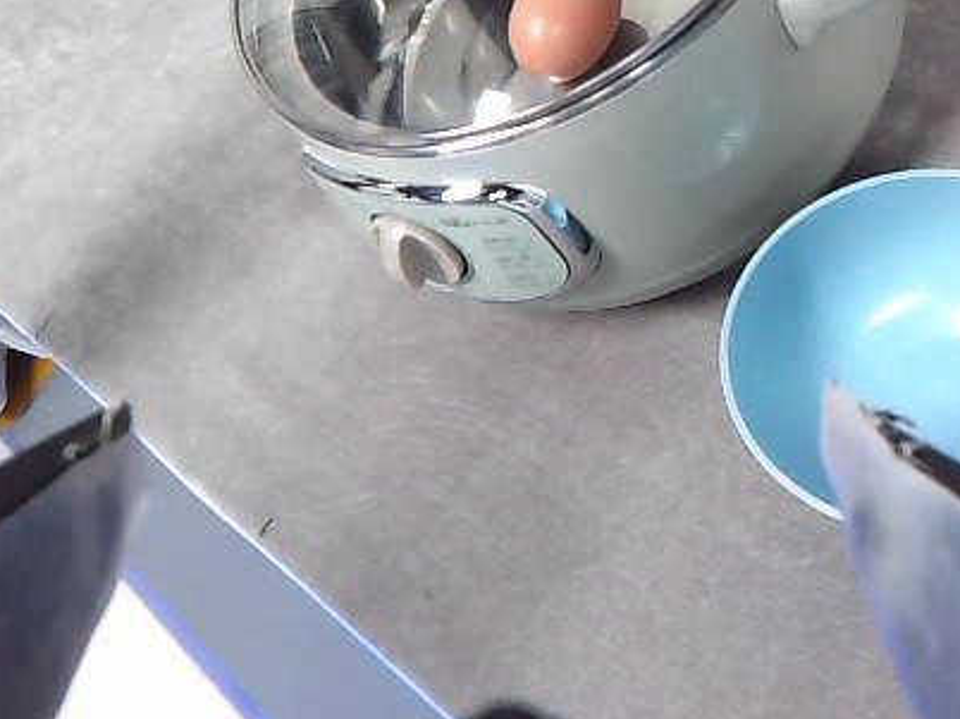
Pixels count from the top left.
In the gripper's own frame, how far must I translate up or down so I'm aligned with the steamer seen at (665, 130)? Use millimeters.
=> Down by 23mm
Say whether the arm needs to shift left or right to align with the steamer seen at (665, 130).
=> Right
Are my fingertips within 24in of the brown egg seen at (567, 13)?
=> Yes
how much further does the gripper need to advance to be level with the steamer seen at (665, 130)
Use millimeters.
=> 210mm
